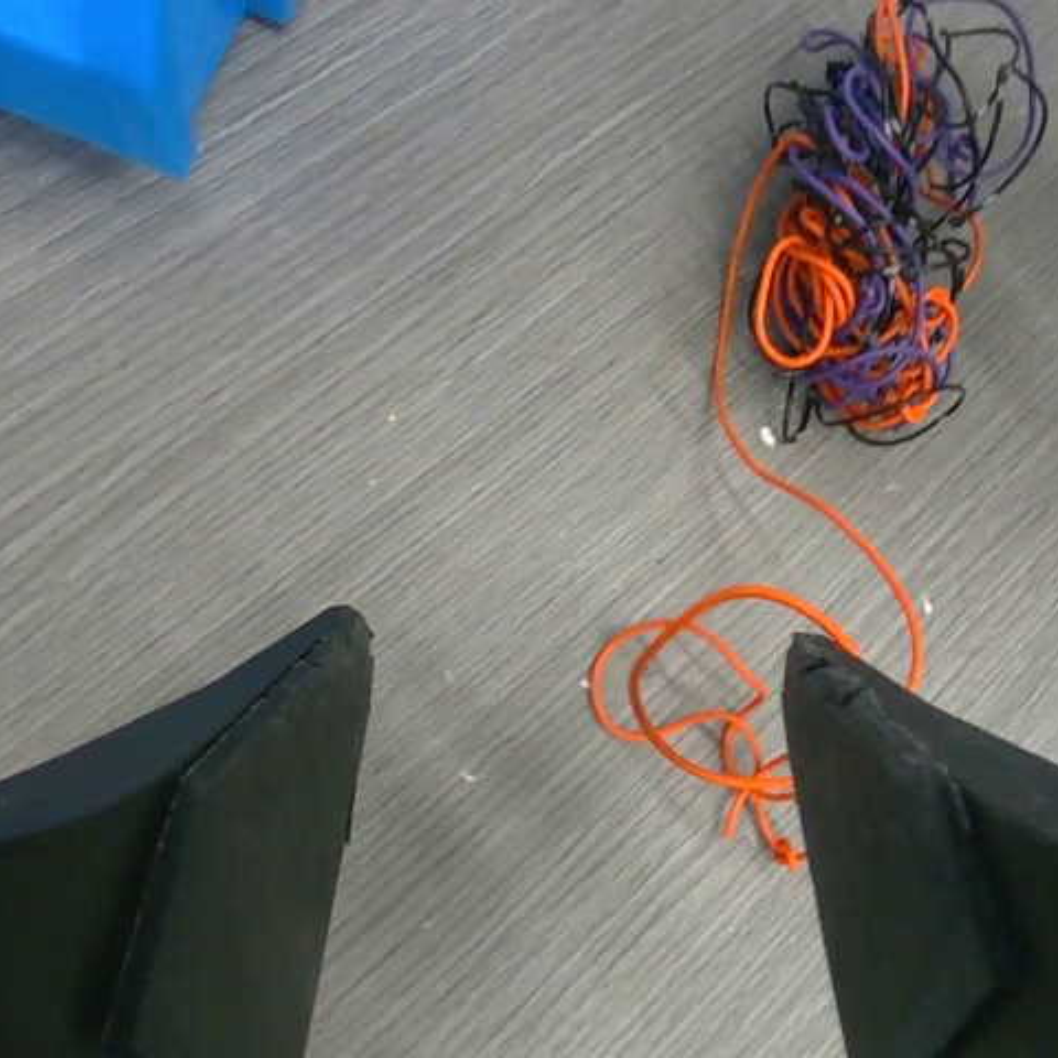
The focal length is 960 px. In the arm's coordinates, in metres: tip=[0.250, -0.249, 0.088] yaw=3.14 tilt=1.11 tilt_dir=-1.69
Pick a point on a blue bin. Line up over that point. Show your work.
Blue bin: at (98, 67)
Where the gripper would land: (506, 681)
Error right in the image ~ -0.084 m
Error up in the image ~ 0.104 m
Image right, in the arm's axes = (cos(yaw), sin(yaw)) = (cos(3.14), sin(3.14)) = (-1.000, 0.002)
Image up, in the arm's axes = (-sin(yaw), cos(yaw)) = (-0.002, -1.000)
Move = error right * image right + error up * image up = -0.084 * (-1.000, 0.002) + 0.104 * (-0.002, -1.000) = (0.084, -0.104) m
New position = tip + move = (0.250, -0.249) + (0.084, -0.104) = (0.334, -0.353) m
Distance to move = sqrt(0.084**2 + (-0.104)**2) = 0.134 m
Lined up already (within 0.02 m)? 0.134 >= 0.02, so no
